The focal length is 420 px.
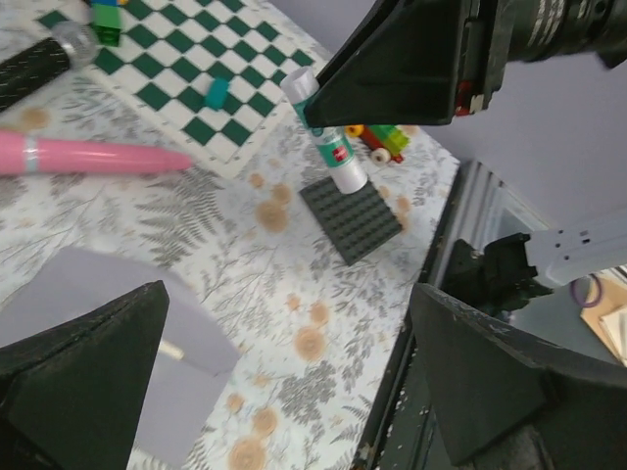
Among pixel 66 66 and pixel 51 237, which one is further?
pixel 66 66

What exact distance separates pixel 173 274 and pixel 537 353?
43.3 cm

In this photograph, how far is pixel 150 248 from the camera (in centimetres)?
46.7

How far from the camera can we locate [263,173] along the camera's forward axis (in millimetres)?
585

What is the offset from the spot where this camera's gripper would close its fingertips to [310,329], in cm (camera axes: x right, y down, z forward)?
(0.5, 9.7, 37.5)

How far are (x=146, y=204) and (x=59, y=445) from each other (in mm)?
438

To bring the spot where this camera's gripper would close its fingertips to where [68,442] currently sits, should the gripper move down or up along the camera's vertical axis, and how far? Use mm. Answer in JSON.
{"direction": "down", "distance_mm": 22}

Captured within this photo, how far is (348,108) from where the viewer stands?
23.9cm

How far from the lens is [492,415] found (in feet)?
0.297

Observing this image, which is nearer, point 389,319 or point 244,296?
point 244,296

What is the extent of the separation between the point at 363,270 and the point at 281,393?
0.695 feet

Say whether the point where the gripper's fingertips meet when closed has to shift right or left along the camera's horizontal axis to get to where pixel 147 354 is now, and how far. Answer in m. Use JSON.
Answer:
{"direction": "left", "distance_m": 0.042}

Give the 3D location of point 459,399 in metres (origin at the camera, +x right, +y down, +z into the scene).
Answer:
(0.037, 0.042, 0.108)

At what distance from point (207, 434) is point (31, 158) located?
13.08 inches

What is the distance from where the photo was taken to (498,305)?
581 mm

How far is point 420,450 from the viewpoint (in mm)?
528

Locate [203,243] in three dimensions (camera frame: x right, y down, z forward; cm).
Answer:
(-13.3, 1.0, 50.0)

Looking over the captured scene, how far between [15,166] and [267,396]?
35.6 centimetres

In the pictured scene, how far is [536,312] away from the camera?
74.8 cm

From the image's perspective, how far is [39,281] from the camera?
0.399 metres

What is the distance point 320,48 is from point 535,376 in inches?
30.43

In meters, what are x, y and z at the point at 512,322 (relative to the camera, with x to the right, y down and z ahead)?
(0.328, 0.145, 0.709)

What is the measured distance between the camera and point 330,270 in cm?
57.5

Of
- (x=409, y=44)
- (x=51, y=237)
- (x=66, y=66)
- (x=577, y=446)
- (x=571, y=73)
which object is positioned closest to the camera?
(x=577, y=446)

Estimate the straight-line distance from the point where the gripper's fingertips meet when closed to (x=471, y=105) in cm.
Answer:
15.4

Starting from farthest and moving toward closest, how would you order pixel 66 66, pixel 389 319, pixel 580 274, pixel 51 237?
1. pixel 389 319
2. pixel 580 274
3. pixel 66 66
4. pixel 51 237

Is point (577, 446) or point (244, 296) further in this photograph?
point (244, 296)
